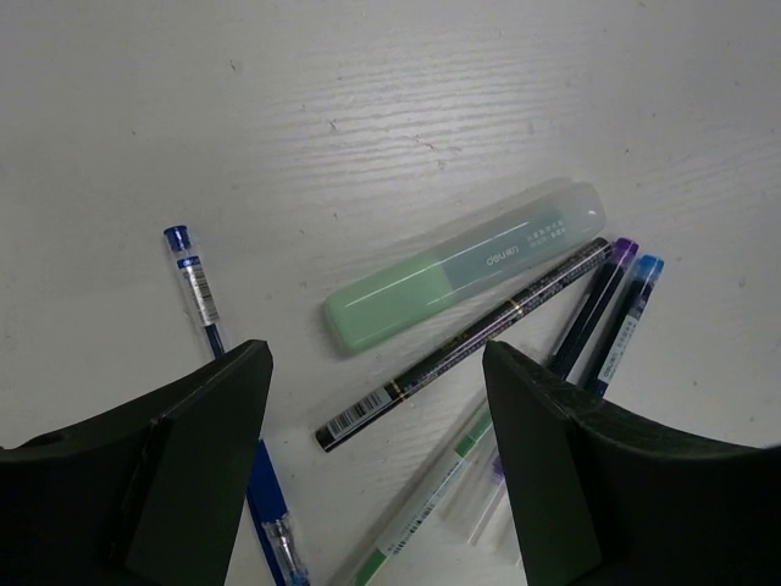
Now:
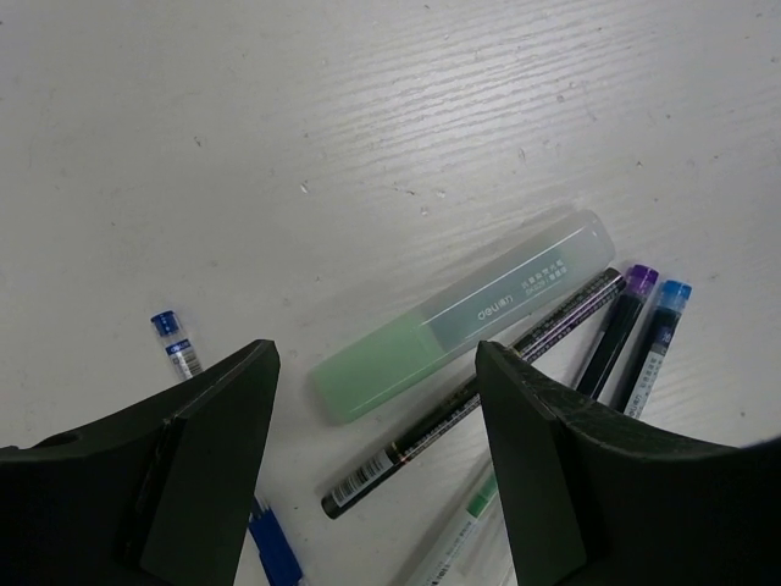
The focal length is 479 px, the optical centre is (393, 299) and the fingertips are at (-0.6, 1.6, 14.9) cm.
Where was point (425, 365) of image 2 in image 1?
[435, 301]
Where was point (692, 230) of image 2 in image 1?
[667, 214]
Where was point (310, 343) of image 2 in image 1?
[322, 276]
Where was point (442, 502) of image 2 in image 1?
[432, 443]
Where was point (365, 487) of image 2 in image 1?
[361, 421]
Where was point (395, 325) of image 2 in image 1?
[410, 262]
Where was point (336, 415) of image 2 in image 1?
[340, 347]
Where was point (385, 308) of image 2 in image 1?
[397, 250]
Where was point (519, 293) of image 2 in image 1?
[524, 245]
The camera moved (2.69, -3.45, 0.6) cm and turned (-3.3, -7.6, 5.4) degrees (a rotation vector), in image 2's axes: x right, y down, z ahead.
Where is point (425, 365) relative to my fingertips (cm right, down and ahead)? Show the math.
In image 1: (435, 301)
Lens distortion: small
With the camera's turn undone = (435, 301) rotated by (3.3, 7.6, -5.4) degrees = (499, 266)
Parallax in y = 266 − 365 = -99 px
Pixels from centre = 266 − 299 = -33 px
Depth = (focal length × move down − pixels from centre × move ahead) / parallax = (479 × (-3.45) − (-33) × 0.6) / (-99) = (-1652.55 − (-19.8)) / (-99) = -1632.75 / (-99) = 16.5 cm
Right of the camera = (x − centre x) × depth / focal length = (425 − 393) × 16.5 / 479 = 1.1 cm
Down from the camera = (y − centre y) × depth / focal length = (365 − 299) × 16.5 / 479 = 2.3 cm
From the fingertips = (right, down, depth) − fingertips = (1.1, 2.3, 16.5) − (-0.6, 1.6, 14.9) = (1.7, 0.7, 1.6) cm
Would the fingertips close on that exact spot? maybe
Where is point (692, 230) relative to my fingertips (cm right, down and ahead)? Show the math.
In image 1: (667, 214)
Lens distortion: small
With the camera's turn undone = (667, 214) rotated by (3.3, 7.6, -5.4) degrees = (752, 145)
Parallax in y = 145 − 230 = -85 px
Pixels from centre = 145 − 299 = -154 px
Depth = (focal length × move down − pixels from centre × move ahead) / parallax = (479 × (-3.45) − (-154) × 0.6) / (-85) = (-1652.55 − (-92.4)) / (-85) = -1560.15 / (-85) = 18.4 cm
Right of the camera = (x − centre x) × depth / focal length = (692 − 393) × 18.4 / 479 = 11.5 cm
Down from the camera = (y − centre y) × depth / focal length = (230 − 299) × 18.4 / 479 = -2.7 cm
From the fingertips = (right, down, depth) − fingertips = (11.5, -2.7, 18.4) − (-0.6, 1.6, 14.9) = (12.1, -4.3, 3.5) cm
Would the fingertips close on that exact spot? no
